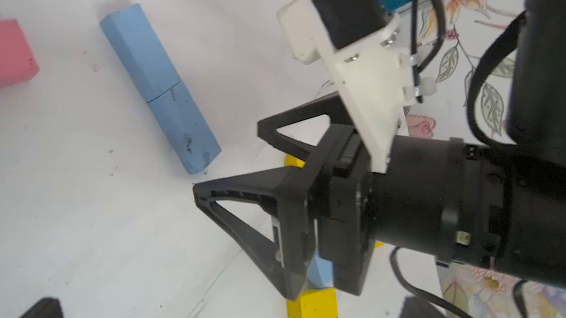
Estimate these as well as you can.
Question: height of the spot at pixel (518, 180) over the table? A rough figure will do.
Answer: It's 191 mm up.

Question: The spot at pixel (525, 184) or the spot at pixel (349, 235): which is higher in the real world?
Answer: It's the spot at pixel (525, 184).

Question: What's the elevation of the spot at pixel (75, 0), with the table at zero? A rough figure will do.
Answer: It's 0 mm up.

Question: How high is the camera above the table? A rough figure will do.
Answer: It's 208 mm up.

